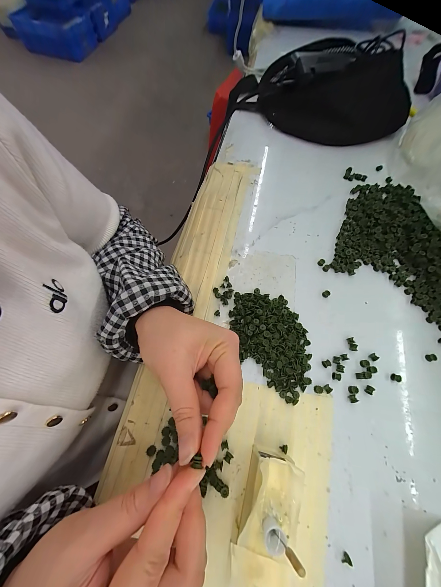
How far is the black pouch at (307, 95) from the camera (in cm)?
37.7
